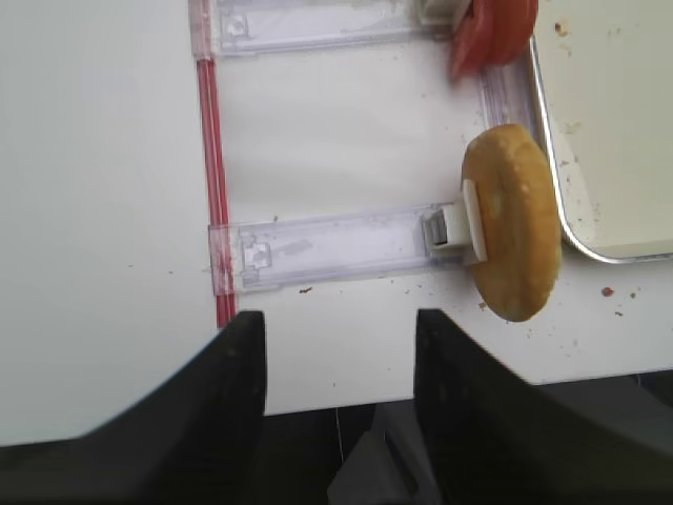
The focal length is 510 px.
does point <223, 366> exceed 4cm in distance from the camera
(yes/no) Yes.
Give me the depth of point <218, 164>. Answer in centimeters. About 29.7cm.
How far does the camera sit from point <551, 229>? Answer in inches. About 7.8in.
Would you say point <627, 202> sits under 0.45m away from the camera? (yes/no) Yes.
